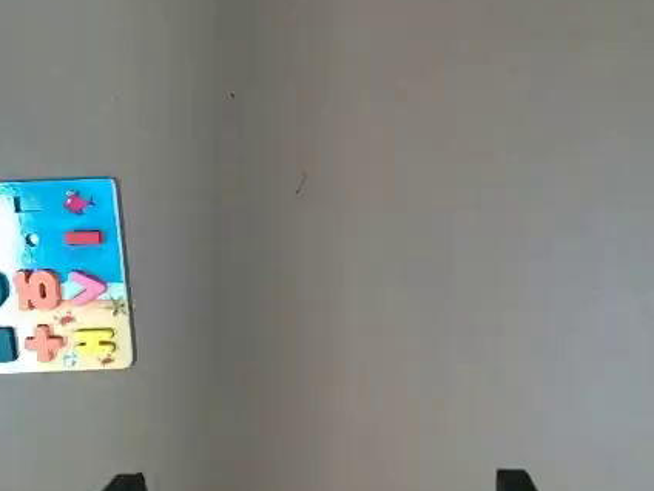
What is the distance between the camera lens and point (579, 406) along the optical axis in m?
0.550

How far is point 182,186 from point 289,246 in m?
0.110

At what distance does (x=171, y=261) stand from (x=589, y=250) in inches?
15.13

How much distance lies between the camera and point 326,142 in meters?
0.537

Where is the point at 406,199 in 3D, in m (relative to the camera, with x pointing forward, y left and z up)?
(0.539, -0.072, 0.041)

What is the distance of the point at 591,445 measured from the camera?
0.554 metres

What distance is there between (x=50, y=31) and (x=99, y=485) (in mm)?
428

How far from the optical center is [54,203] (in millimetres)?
559

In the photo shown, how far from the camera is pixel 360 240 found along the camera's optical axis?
54.6cm

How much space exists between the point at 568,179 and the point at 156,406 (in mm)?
440

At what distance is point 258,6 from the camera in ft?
1.731

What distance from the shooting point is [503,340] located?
21.57 inches

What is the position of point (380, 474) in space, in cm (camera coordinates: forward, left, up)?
(57.1, -5.2, -22.3)

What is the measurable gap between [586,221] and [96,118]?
45.2 cm

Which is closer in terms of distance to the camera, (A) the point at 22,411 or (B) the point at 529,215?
(B) the point at 529,215

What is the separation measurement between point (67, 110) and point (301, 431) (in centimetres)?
36.6

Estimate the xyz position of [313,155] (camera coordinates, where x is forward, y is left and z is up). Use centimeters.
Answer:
(53.9, 1.1, 8.0)

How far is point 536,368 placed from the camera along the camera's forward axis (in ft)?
1.801

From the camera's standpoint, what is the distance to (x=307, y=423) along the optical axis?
1.871 feet

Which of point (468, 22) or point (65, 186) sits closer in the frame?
point (468, 22)
